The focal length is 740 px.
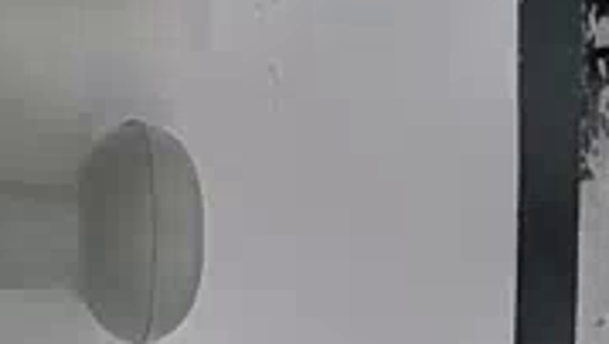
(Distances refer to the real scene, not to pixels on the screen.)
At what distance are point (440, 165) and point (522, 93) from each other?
170.0cm

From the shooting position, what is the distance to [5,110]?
25.5 cm

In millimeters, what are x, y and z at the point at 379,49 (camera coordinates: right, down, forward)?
(37, -64, 412)

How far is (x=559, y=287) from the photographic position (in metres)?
2.16

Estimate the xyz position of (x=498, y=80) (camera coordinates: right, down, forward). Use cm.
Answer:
(11.6, -5.6, 49.5)

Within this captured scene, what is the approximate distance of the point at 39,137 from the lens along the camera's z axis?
26.4 centimetres

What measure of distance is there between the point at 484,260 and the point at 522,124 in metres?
1.66

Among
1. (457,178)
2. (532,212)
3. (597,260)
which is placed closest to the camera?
(457,178)

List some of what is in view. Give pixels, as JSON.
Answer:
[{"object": "scanner", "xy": [144, 233]}]

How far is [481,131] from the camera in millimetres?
478

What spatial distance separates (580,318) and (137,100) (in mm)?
2154

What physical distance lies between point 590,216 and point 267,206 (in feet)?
6.97

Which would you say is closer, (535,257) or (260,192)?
(260,192)

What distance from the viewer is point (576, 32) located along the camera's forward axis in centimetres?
229.2

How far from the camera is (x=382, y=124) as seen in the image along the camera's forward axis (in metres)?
0.41

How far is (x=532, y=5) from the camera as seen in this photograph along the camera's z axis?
2122 mm

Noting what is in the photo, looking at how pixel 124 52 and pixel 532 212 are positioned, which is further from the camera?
pixel 532 212

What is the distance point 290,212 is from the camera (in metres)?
0.36
